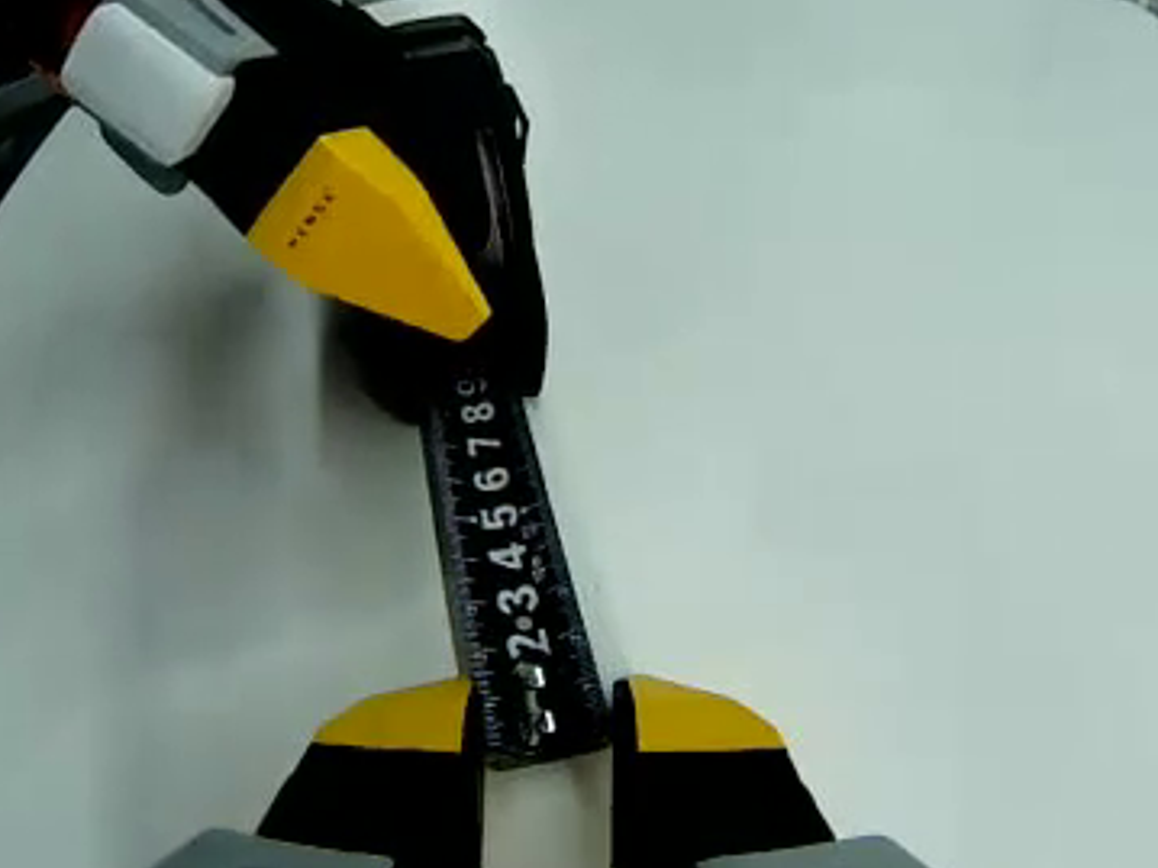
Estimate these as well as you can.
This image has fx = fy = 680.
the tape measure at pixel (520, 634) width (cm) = 2.5
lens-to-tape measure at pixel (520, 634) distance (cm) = 11.4
